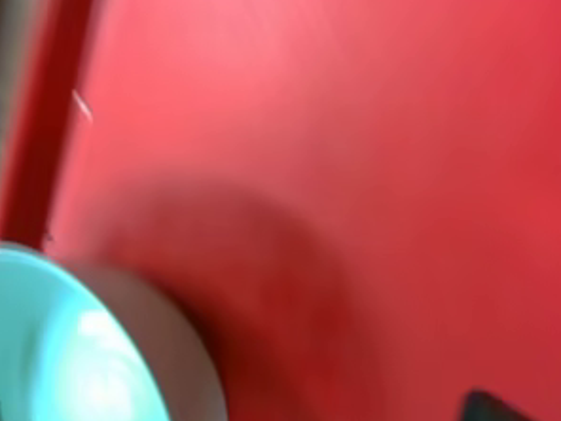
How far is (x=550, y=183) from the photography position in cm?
15.3

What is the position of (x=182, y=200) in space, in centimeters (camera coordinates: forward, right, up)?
(19.5, -3.1, 0.3)

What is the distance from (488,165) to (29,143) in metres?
0.147

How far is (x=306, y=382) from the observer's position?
183 mm

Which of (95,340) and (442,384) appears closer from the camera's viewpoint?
(442,384)

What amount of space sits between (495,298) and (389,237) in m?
0.030

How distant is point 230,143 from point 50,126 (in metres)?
0.069

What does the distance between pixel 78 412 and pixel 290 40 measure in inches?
5.80

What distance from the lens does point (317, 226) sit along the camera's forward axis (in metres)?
0.177

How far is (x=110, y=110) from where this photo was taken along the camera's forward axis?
0.203m

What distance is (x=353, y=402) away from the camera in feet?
0.583

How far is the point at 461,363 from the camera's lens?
165 mm

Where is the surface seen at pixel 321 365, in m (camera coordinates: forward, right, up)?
(0.181, 0.011, -0.045)

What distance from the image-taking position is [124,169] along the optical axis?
7.99 inches

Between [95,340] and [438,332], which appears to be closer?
[438,332]

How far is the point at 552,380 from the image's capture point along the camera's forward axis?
157mm

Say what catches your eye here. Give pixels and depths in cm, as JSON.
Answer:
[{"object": "bowl", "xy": [74, 404], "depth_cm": 21.6}]

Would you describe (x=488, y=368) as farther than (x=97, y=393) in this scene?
No
